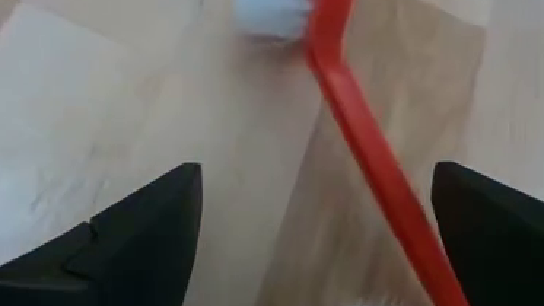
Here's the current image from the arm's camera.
Question: how far forward must the claw go to be level with the red handle at 369,153
(Unit: m) Just the number.
Answer: 0.007

Question: left shift needed to align gripper with the red handle at 369,153? Return a boolean.
Answer: False

Question: In the gripper's own coordinates, how far up or down is the red handle at 369,153 from its approach axis (m)?
Answer: 0.005 up

